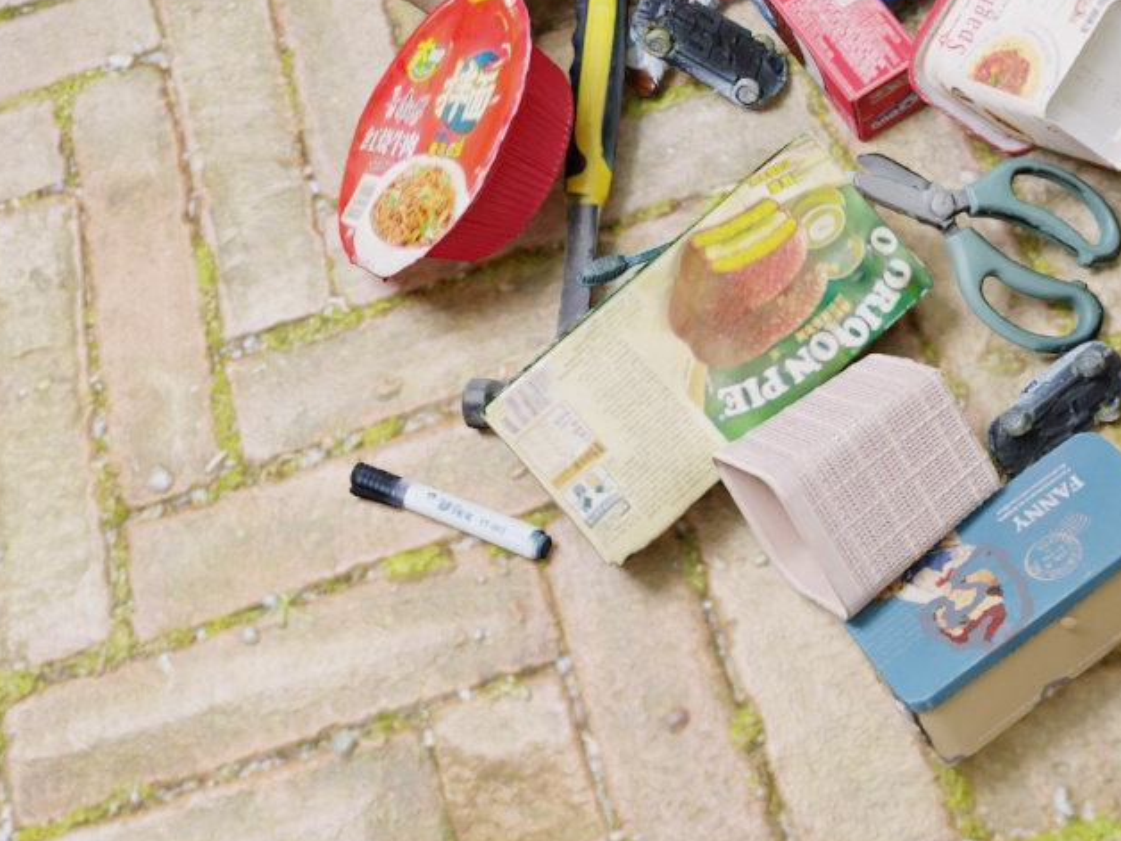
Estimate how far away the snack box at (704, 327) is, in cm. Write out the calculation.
Edges: (547, 492), (868, 199)
Actual size ≈ 24.2 cm
Apparent size = √((868 - 547)² + (492 - 199)²) = 435 px
Focal length ≈ 1640 px
Distance from the camera = focal length · actual size / apparent size = 1640 · 24.2 / 435 = 91.2 cm
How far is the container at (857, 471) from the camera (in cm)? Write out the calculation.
Edges: (762, 546), (966, 416)
Actual size ≈ 12.6 cm
Apparent size = √((966 - 762)² + (546 - 416)²) = 242 px
Distance from the camera = focal length · actual size / apparent size = 1640 · 12.6 / 242 = 85.4 cm
